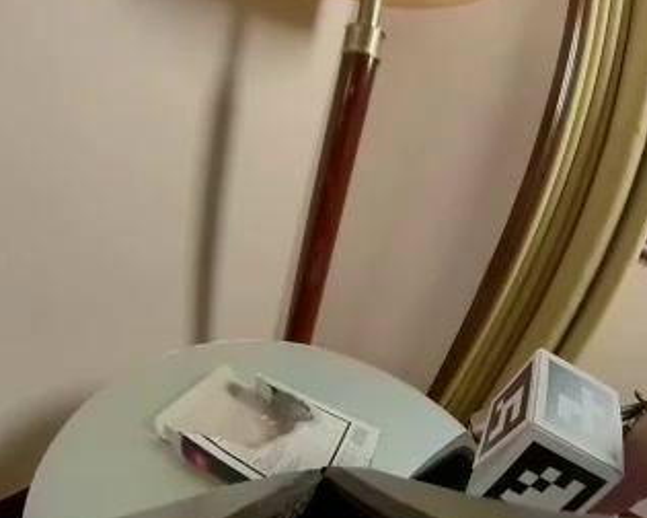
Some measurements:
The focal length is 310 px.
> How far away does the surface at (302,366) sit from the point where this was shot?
16.6 inches
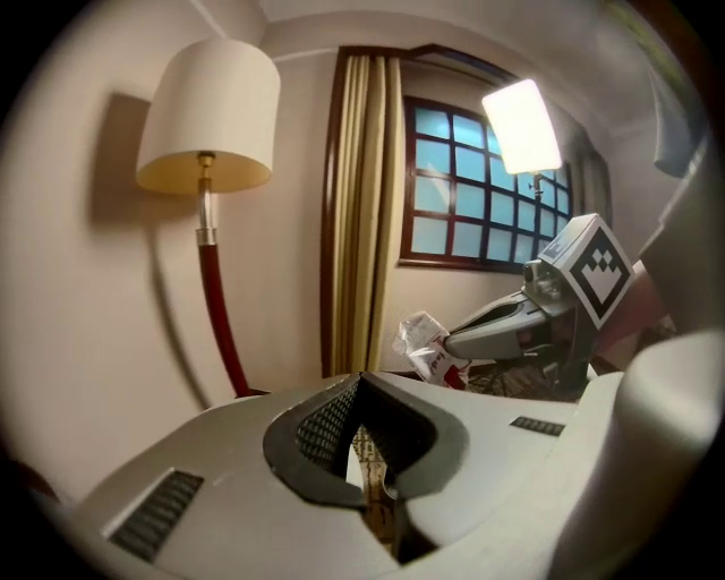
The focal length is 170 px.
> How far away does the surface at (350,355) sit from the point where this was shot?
36.1 inches
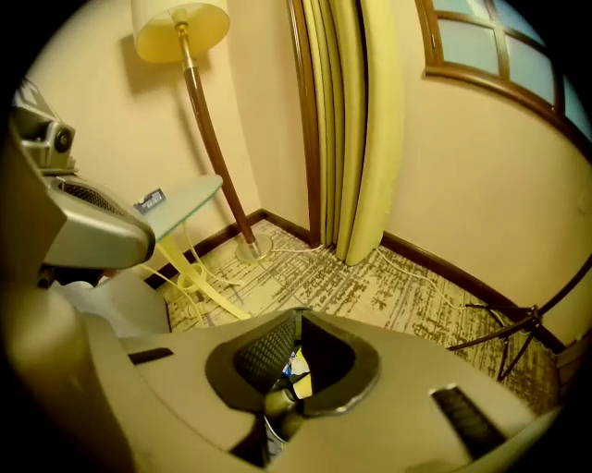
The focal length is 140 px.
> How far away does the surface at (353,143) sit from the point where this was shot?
15.6 inches
